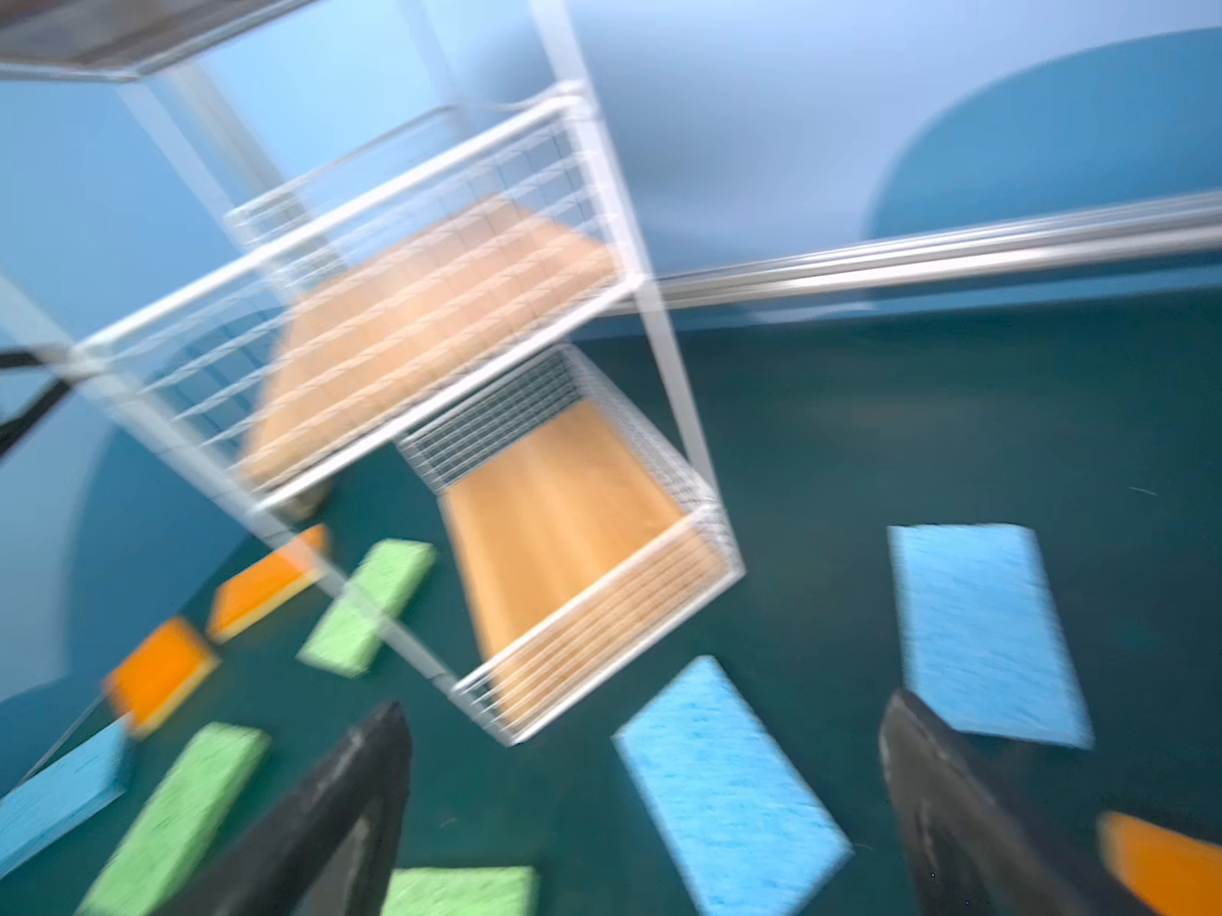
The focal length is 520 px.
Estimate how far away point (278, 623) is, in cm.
54.9
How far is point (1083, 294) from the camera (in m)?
0.46
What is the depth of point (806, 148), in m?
0.48
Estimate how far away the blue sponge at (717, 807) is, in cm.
27.9
